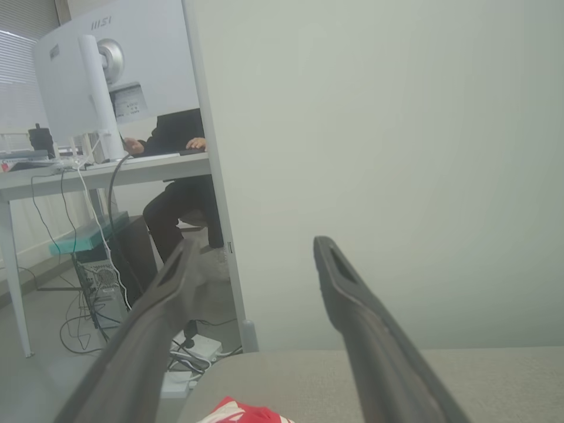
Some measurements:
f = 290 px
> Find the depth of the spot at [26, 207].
About 2.044 m from the camera.
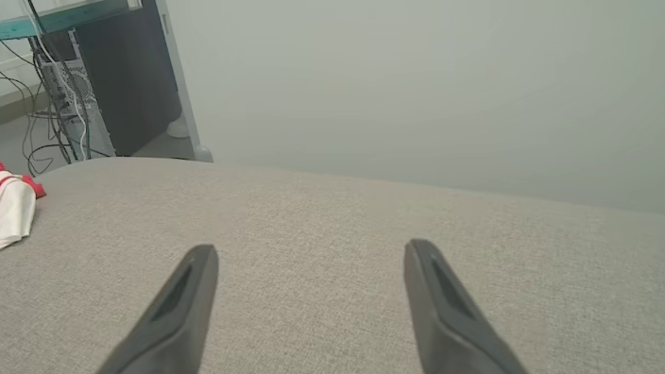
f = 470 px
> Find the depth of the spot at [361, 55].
About 0.752 m from the camera.
